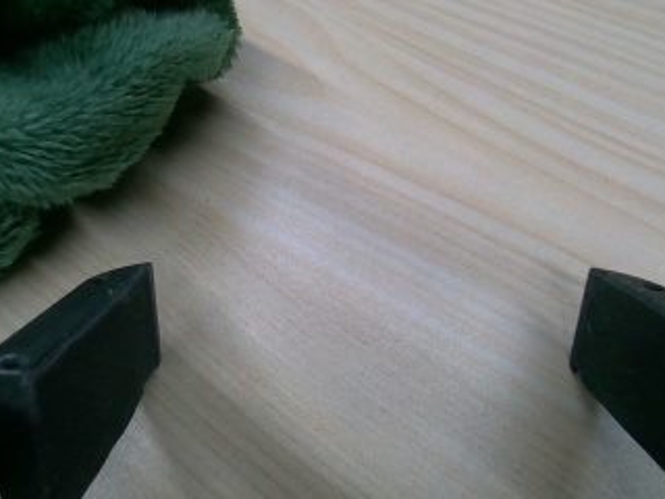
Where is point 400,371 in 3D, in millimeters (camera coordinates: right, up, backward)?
(14, -26, -97)

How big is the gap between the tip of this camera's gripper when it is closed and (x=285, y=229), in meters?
0.021

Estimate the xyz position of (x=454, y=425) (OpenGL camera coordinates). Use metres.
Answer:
(0.025, -0.036, -0.093)

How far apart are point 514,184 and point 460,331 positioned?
1.78 inches

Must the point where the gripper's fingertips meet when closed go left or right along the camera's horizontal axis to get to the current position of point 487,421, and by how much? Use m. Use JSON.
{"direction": "right", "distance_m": 0.026}

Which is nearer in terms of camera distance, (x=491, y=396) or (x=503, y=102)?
(x=491, y=396)

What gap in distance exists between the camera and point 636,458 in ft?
0.297

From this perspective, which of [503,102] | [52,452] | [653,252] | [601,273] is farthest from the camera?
[503,102]

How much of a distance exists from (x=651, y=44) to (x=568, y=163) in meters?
0.062

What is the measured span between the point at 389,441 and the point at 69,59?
0.332ft

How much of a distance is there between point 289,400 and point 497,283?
0.180 ft

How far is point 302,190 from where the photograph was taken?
11.9cm

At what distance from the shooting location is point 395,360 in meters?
0.099

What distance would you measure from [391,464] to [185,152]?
9.3 cm

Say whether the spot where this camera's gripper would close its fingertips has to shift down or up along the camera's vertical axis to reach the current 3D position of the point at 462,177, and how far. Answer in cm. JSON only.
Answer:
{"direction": "up", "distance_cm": 2.6}

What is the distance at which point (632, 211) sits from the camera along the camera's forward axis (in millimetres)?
118

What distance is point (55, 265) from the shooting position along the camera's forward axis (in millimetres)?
107

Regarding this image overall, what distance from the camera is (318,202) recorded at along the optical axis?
11.7 cm

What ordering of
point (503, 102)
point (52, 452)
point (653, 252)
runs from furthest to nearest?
point (503, 102), point (653, 252), point (52, 452)

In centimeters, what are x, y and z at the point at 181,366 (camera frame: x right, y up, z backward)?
(-3.3, -2.5, -9.7)

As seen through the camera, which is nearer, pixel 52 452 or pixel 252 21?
pixel 52 452

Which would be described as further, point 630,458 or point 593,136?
point 593,136

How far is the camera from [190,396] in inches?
3.69

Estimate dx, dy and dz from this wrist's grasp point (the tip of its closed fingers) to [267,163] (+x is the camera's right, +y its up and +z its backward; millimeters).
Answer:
(-23, 30, -10)

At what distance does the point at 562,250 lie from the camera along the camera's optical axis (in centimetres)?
11.2

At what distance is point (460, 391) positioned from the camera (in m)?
0.096

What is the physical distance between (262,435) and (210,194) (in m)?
0.061
